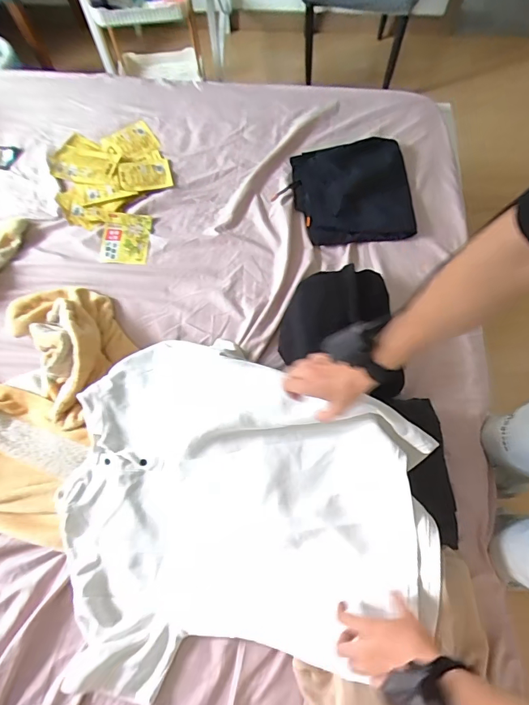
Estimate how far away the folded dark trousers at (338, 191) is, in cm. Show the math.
Edges: (275, 196), (411, 195)
Physical size: about 32.2 cm
Apparent size = sqrt((411 - 275)^2 + (196 - 195)^2) = 136 px
Focal length: about 410 px
Distance = focal length * physical size / apparent size = 410 * 32.2 / 136 = 97.1 cm
